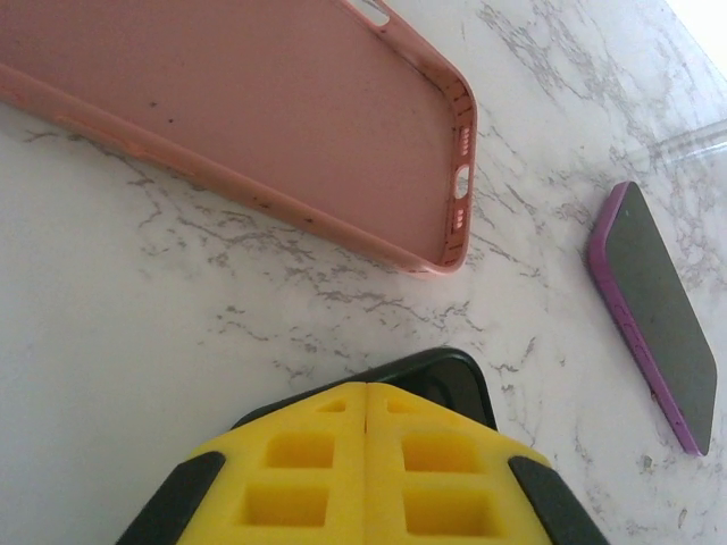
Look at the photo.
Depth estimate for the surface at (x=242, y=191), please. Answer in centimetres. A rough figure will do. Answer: From the lens, the surface at (x=242, y=191) is about 10 cm away.
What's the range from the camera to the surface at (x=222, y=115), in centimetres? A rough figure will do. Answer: Measured from the camera, the surface at (x=222, y=115) is 10 cm away.
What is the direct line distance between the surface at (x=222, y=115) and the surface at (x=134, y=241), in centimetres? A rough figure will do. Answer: Straight-line distance, the surface at (x=222, y=115) to the surface at (x=134, y=241): 4 cm.
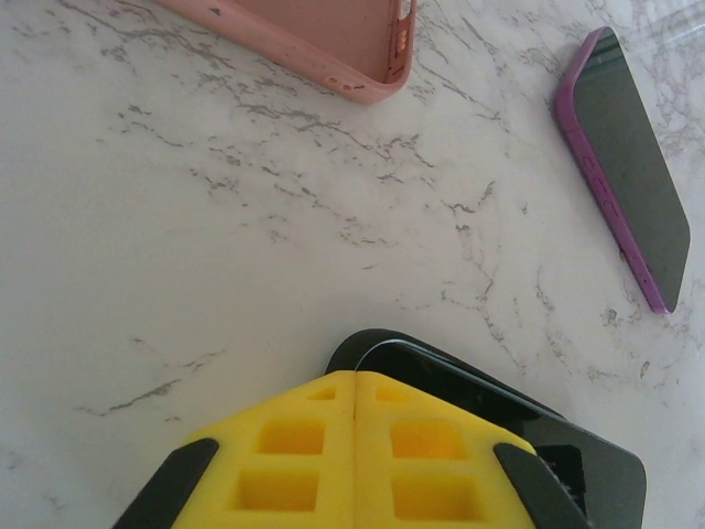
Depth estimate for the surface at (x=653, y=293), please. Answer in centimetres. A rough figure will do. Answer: From the lens, the surface at (x=653, y=293) is about 23 cm away.
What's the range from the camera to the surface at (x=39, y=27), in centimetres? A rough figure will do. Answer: Measured from the camera, the surface at (x=39, y=27) is 8 cm away.
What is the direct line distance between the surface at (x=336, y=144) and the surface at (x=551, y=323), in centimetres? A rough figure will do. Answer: Straight-line distance, the surface at (x=336, y=144) to the surface at (x=551, y=323): 12 cm.
